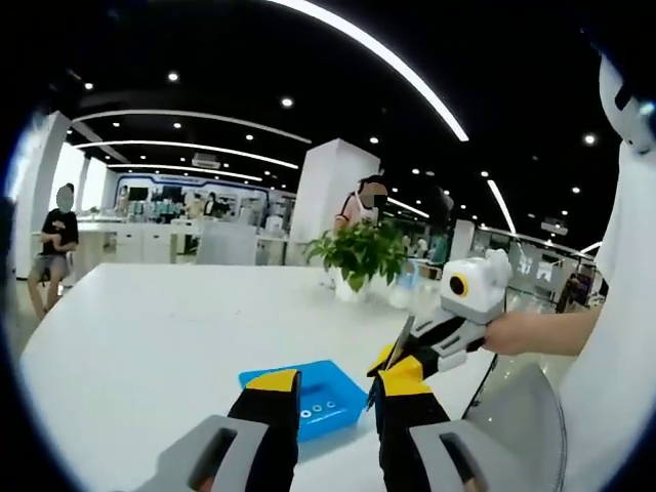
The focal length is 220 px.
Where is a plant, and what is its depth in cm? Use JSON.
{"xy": [365, 250], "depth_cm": 75.6}
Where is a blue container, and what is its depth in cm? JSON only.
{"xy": [333, 402], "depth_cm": 32.3}
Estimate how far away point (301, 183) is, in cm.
369.0
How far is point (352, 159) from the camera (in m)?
3.186
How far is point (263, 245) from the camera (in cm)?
382.3
